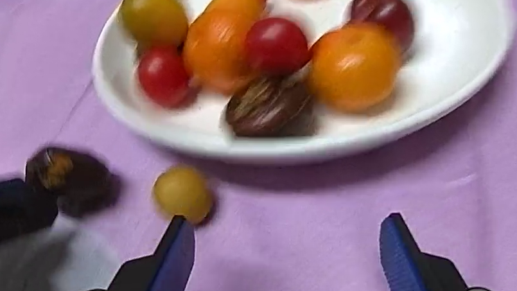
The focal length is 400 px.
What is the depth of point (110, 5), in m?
0.336
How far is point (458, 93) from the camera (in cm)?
15.0
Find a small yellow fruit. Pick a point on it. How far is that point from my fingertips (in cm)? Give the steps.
Where the fingertips would meet: pixel (293, 232), depth ≈ 12.9 cm
Small yellow fruit: pixel (183, 193), depth ≈ 15.7 cm
Ahead = object depth − fingertip depth = 15.7 − 12.9 = 2.8 cm
Right of the fingertips ≈ -4.5 cm
Down from the fingertips ≈ -0.7 cm
Distance = √(ahead² + right² + down²) = √(2.8² + (-4.5)² + (-0.7)²) = 5.3 cm
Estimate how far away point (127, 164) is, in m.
0.195
